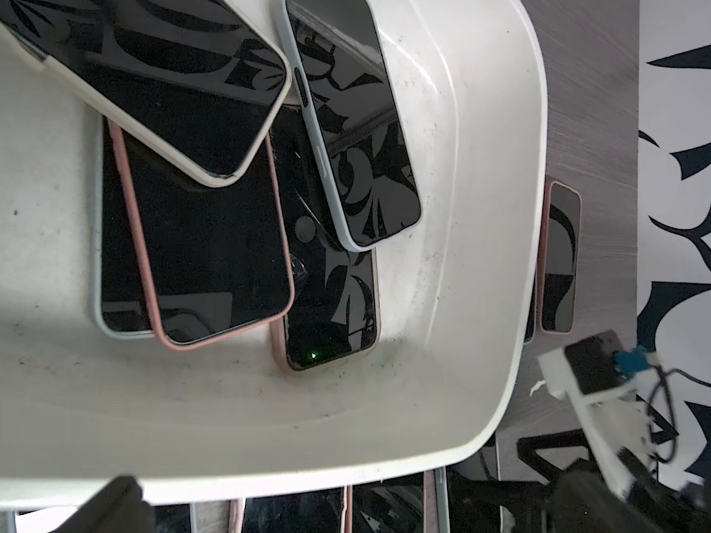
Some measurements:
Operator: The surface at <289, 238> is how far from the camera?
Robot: Somewhere near 247 millimeters.
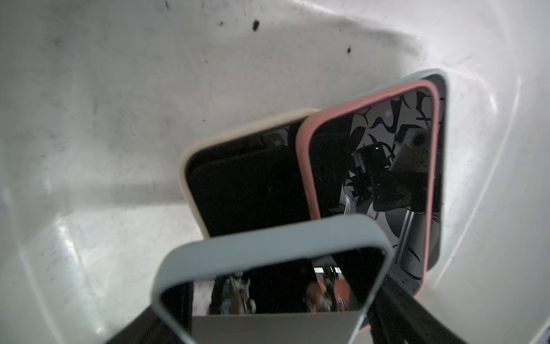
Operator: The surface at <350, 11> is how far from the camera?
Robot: Somewhere near 98 millimeters.
